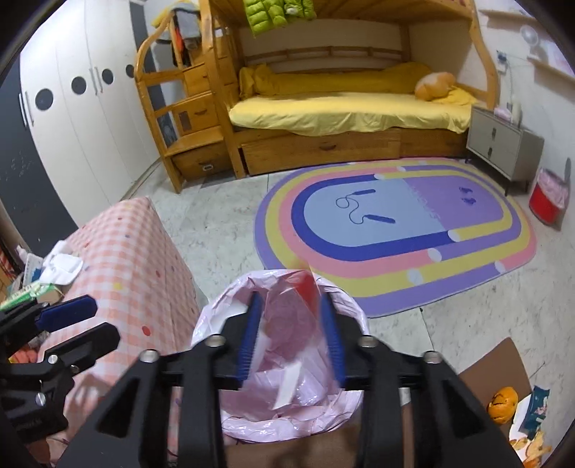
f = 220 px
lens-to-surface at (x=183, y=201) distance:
1198 mm
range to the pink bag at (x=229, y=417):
211 mm
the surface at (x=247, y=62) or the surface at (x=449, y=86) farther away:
The surface at (x=247, y=62)
